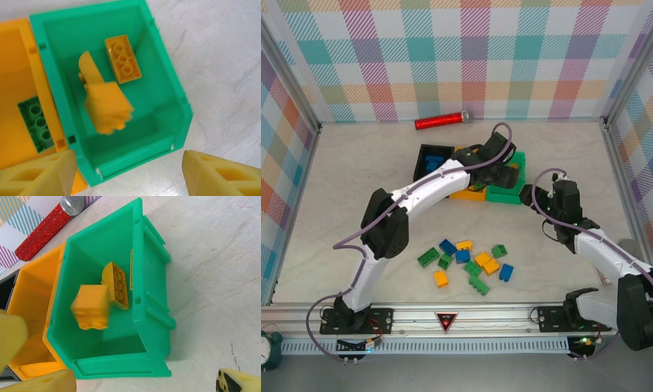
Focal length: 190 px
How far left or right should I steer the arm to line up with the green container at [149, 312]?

4 mm to the right, roughly.

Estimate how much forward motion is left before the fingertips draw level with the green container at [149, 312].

Around 69 mm forward.

